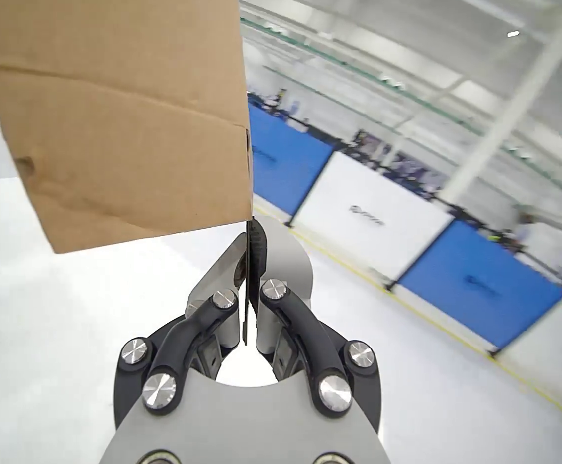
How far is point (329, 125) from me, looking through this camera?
433.4 cm

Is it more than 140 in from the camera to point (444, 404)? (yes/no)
no

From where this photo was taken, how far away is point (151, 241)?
56.6 cm

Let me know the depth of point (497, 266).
274.3 cm

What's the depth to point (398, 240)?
288.5 cm

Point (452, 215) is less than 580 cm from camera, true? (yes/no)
yes

